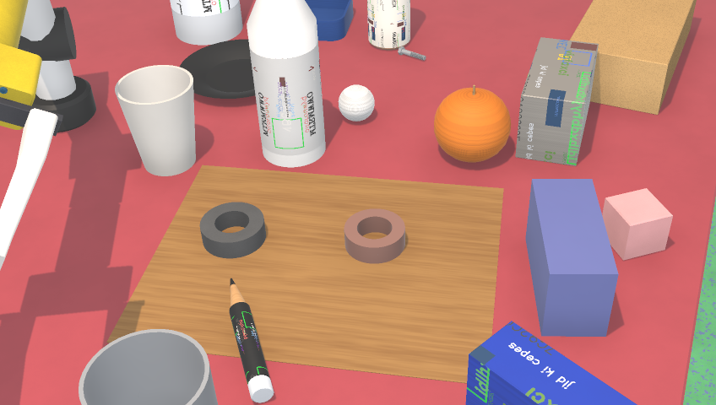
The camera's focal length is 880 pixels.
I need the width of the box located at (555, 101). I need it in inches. 2.6 in wide.
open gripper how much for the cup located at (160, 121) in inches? 2.5 in, roughly.
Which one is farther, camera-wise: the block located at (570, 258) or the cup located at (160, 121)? Farther: the cup
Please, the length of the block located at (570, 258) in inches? close to 5.4 in
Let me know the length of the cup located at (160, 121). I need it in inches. Somewhere around 4.4 in.
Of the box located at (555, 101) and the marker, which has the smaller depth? The closer one is the marker.
